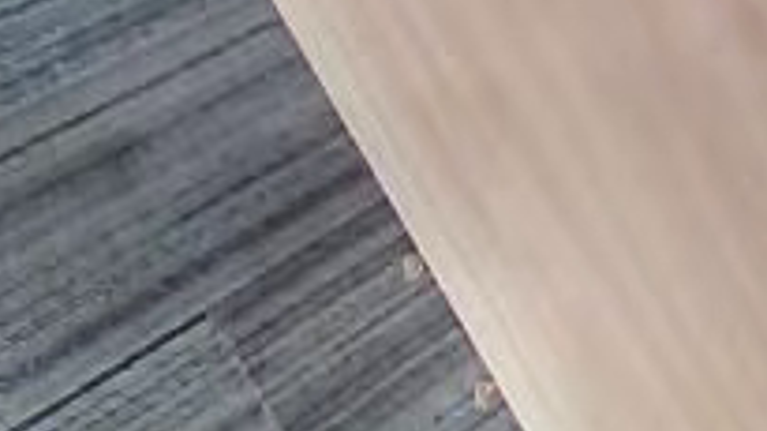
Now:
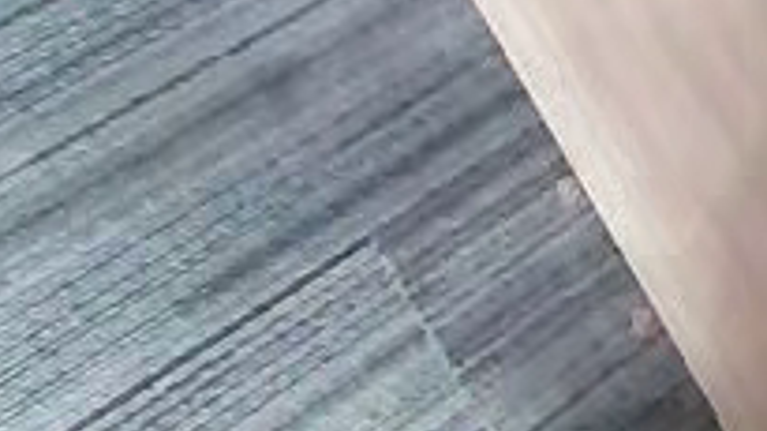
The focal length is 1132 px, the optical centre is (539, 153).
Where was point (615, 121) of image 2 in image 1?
[454, 196]
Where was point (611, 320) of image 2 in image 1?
[453, 394]
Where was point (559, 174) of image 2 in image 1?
[402, 250]
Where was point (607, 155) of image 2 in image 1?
[450, 228]
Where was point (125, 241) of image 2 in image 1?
out of view
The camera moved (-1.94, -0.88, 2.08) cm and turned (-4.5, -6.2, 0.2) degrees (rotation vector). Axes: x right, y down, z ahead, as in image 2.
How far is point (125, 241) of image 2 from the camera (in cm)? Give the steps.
Same point in image 1: out of view, so can't triangulate
Depth ≈ 54.4 cm
